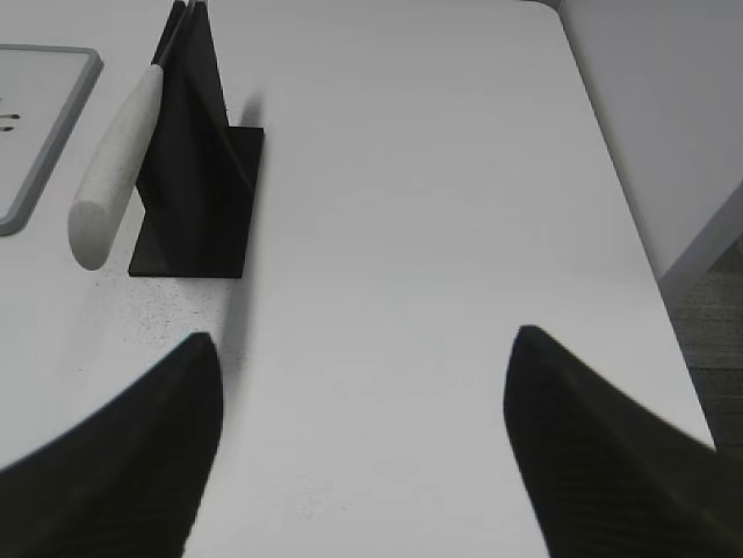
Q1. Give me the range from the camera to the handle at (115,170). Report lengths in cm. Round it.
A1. About 27 centimetres.

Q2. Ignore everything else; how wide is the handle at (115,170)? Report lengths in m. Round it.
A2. About 0.02 metres.

